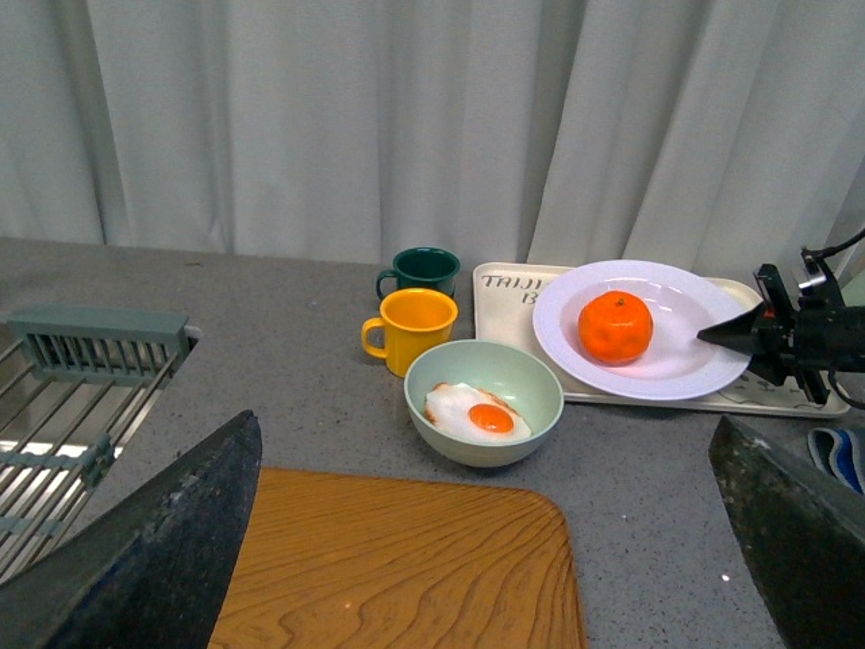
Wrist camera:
* **the orange at [614, 325]_width:** 3 inches
* **the plate at [680, 365] z distance from camera:** 23 inches
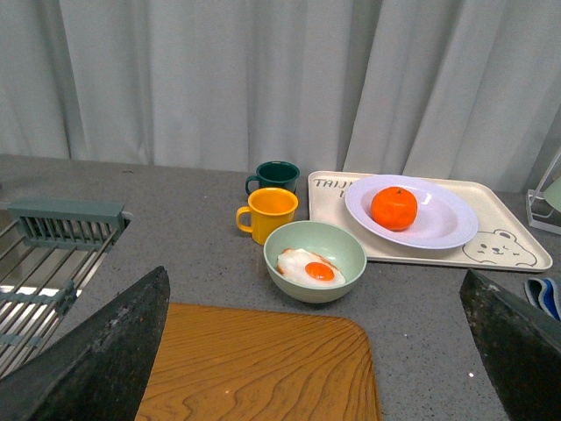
* **the orange at [394, 203] z distance from camera:** 22 inches
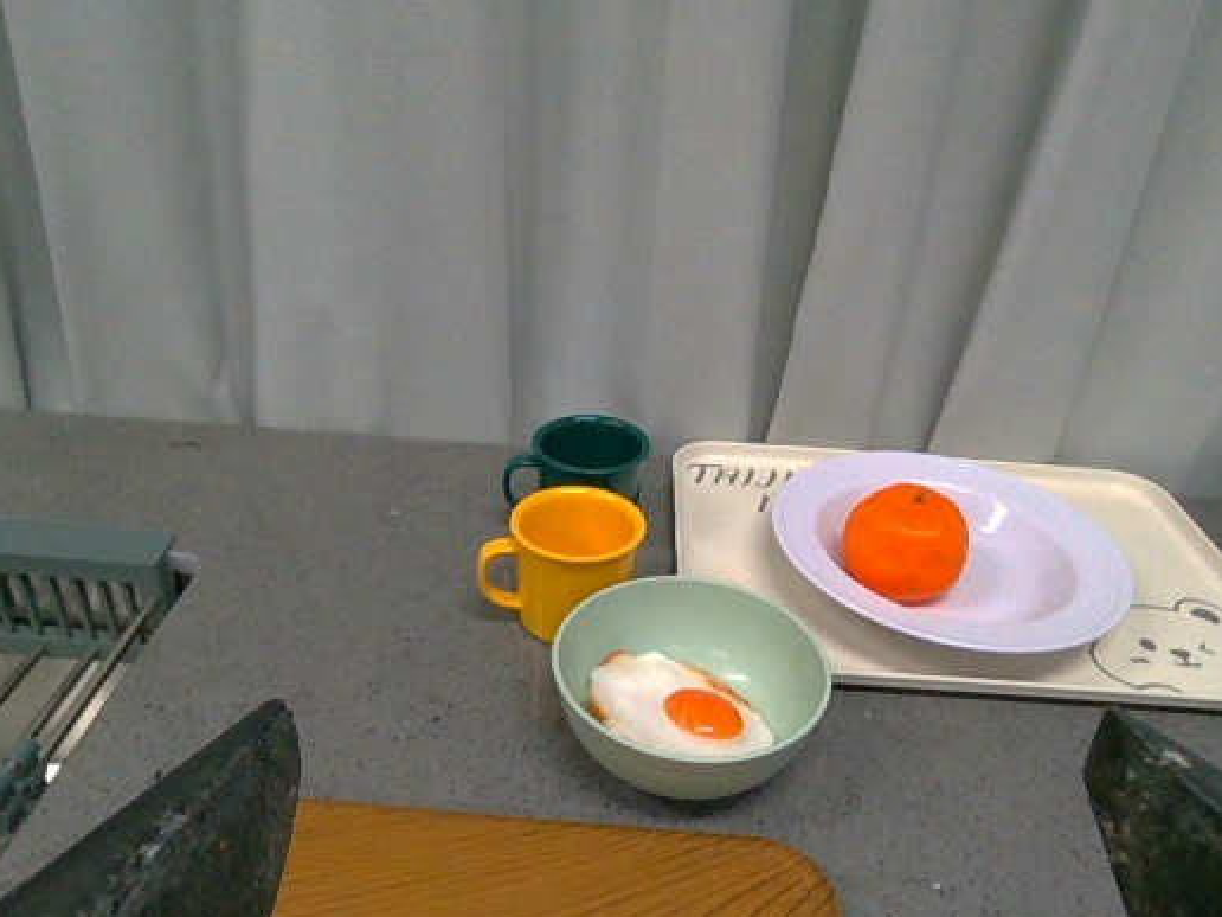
* **the plate at [1043, 586] z distance from camera:** 24 inches
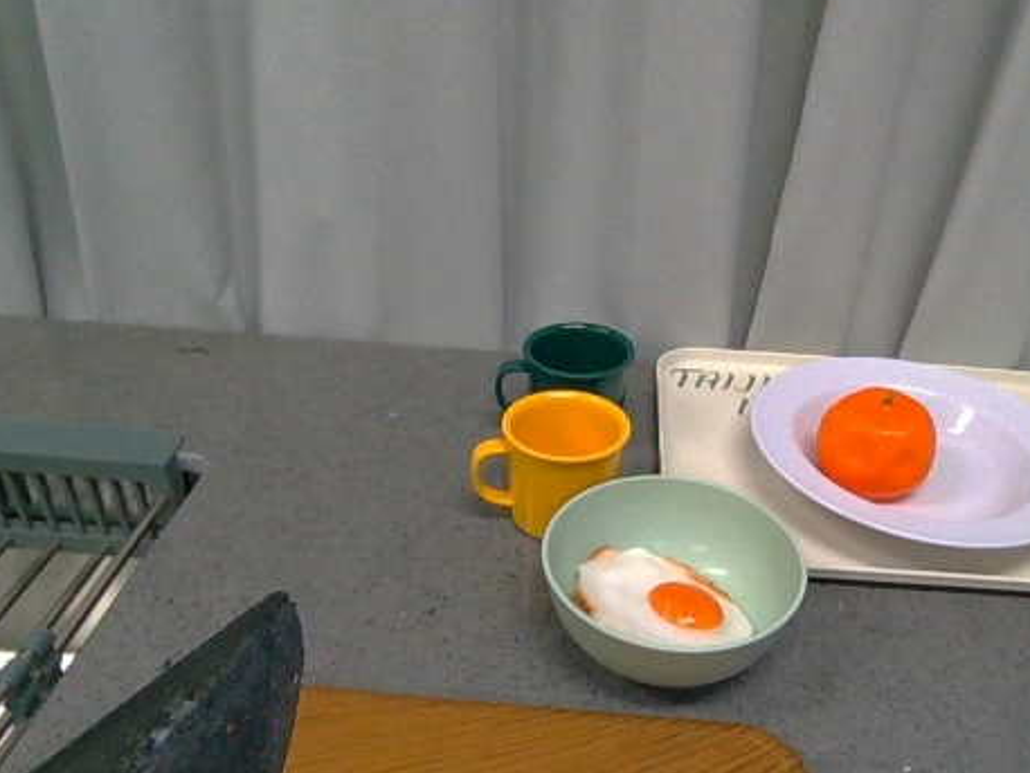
* **the plate at [1008, 484] z distance from camera:** 24 inches
